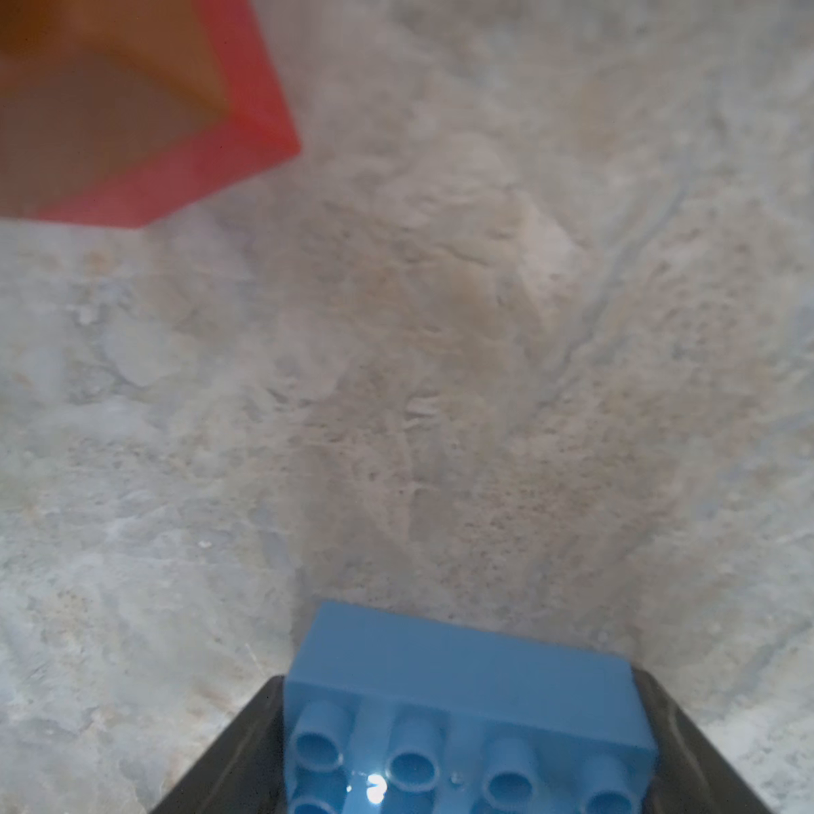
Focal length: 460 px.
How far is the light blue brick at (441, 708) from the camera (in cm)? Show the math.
True size ≈ 6.2 cm
Opposite edges: (284, 708), (642, 708)
Apparent size = 642 - 284 = 358 px
Distance = focal length · true size / apparent size = 460 · 6.2 / 358 = 8.0 cm
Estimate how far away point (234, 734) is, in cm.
7.3
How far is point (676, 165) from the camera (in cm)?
6.5
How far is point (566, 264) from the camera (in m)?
0.07
